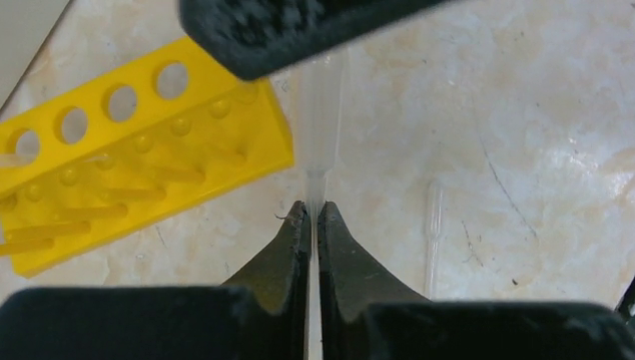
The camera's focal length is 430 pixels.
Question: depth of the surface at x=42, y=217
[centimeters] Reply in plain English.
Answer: From the lens, the surface at x=42, y=217 is about 32.5 cm away.

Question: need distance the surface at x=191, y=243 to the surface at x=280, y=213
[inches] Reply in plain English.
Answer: A string stretched from the surface at x=191, y=243 to the surface at x=280, y=213 would measure 2.8 in.

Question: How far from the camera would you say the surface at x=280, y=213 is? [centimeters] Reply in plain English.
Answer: The surface at x=280, y=213 has a depth from the camera of 31.4 cm.

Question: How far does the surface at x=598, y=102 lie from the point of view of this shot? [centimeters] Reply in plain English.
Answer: Looking through the camera, the surface at x=598, y=102 is about 28.5 cm away.

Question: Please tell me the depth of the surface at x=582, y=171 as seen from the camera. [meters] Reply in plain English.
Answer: The z-distance from the camera to the surface at x=582, y=171 is 0.286 m.

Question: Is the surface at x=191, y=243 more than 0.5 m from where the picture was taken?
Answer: No

